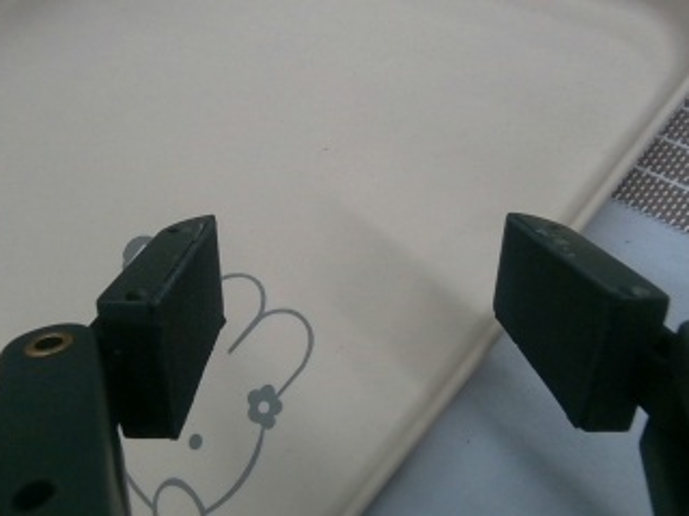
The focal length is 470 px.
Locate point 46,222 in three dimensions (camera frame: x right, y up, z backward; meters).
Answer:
(-0.129, 0.015, -0.197)

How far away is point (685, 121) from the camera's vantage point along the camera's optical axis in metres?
0.143

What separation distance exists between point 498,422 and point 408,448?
0.079 ft

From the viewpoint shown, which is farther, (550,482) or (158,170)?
(158,170)

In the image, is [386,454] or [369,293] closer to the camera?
[386,454]

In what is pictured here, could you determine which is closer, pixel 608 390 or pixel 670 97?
pixel 608 390

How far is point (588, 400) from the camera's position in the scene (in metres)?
0.077

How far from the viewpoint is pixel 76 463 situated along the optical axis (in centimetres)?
5.0

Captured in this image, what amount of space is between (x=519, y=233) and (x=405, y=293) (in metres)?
0.052

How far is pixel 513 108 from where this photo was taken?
0.159 meters

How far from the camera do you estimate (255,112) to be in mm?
191

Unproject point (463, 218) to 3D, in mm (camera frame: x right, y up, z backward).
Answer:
(37, 12, -146)

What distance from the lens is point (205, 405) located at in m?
0.141

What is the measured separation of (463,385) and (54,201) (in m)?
0.186

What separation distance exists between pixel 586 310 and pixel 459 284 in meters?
0.062

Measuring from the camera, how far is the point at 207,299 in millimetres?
94

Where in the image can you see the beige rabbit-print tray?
(194, 106)

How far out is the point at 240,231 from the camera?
0.167 meters
